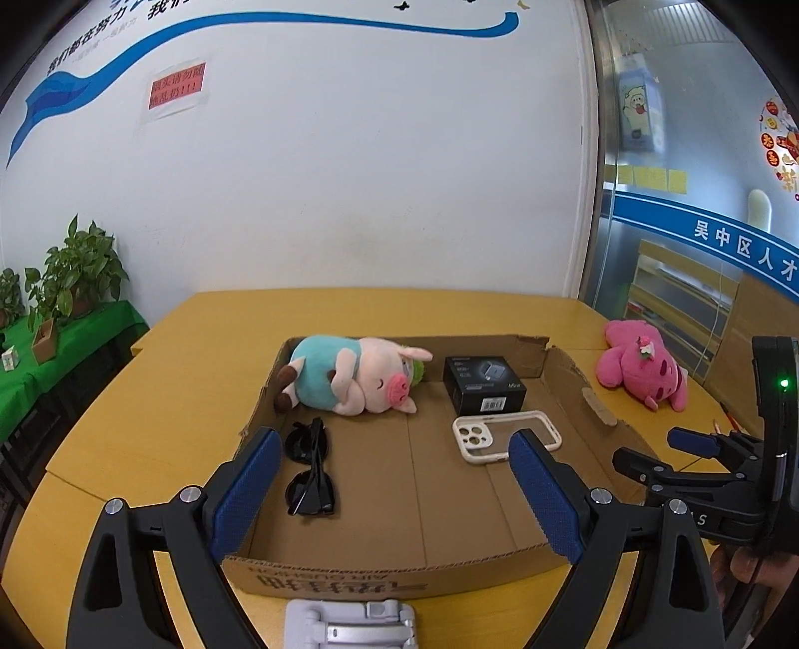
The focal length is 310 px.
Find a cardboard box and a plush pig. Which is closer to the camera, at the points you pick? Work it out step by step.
Cardboard box: pixel (423, 523), depth ≈ 27.0 cm
Plush pig: pixel (339, 375), depth ≈ 36.8 cm
Depths: 27.0 < 36.8
Closer: cardboard box
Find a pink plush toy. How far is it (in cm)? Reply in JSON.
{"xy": [636, 361], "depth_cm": 44.4}
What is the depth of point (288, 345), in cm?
43.6
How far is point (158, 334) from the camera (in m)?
0.60
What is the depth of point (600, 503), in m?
0.07
